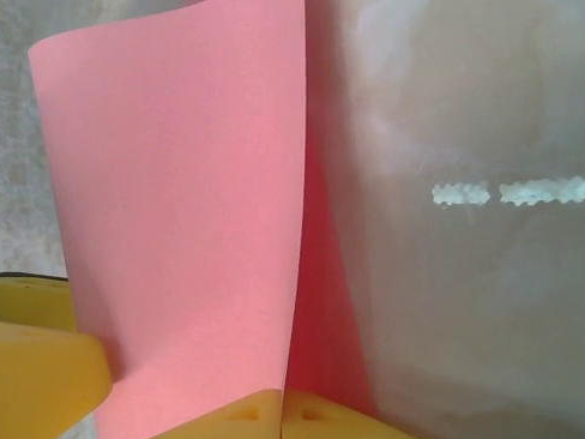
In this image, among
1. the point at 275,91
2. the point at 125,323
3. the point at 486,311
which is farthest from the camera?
the point at 125,323

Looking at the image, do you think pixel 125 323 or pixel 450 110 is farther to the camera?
pixel 125 323

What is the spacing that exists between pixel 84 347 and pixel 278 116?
0.244 ft

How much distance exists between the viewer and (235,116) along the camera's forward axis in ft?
0.335

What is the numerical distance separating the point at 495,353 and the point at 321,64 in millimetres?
57

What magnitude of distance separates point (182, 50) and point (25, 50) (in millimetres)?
189

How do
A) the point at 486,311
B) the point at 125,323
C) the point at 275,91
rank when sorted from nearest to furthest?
the point at 486,311, the point at 275,91, the point at 125,323

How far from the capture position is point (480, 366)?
2.72 inches

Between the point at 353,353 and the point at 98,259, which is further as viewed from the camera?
the point at 98,259

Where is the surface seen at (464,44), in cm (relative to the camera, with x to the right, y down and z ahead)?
(2.4, -2.4, 6.7)

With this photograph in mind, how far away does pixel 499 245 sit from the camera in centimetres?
6.5

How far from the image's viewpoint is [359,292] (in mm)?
86

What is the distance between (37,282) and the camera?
0.150 m

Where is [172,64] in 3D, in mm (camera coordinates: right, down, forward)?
(-28, -37, 111)

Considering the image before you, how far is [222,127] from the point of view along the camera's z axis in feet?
0.343

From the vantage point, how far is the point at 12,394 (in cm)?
9.1

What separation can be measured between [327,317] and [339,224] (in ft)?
0.060

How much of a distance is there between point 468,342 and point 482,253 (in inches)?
0.55

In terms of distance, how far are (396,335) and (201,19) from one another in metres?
0.079

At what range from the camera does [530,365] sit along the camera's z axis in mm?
64

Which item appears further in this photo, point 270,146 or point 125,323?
point 125,323

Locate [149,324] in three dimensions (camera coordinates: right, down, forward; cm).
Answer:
(-3.7, 2.7, 12.0)

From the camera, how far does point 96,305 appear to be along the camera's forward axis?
127mm
